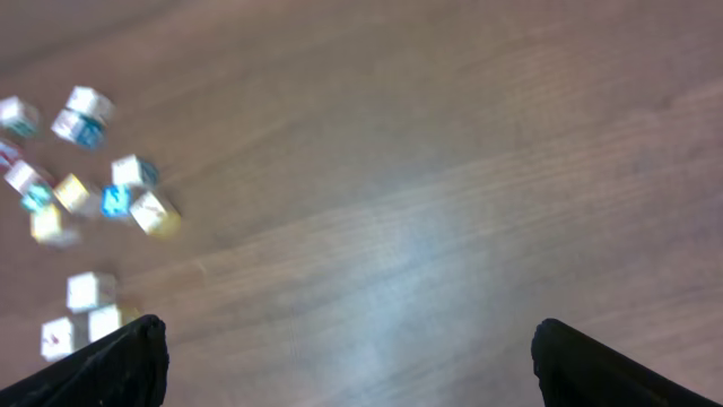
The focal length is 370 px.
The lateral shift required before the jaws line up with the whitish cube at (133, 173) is 10in to the left.
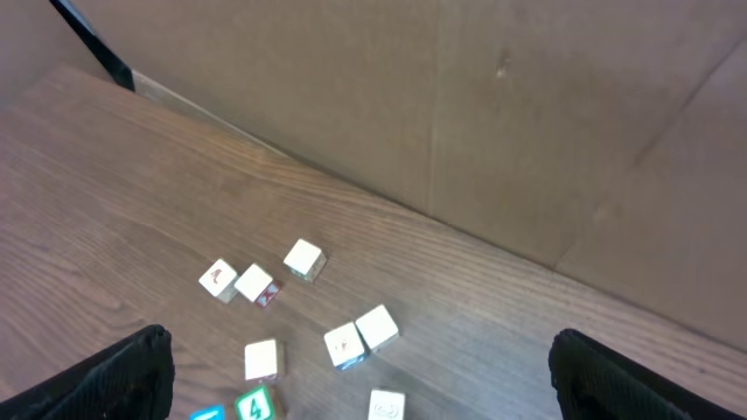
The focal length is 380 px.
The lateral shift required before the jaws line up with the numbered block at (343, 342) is 1in to the left.
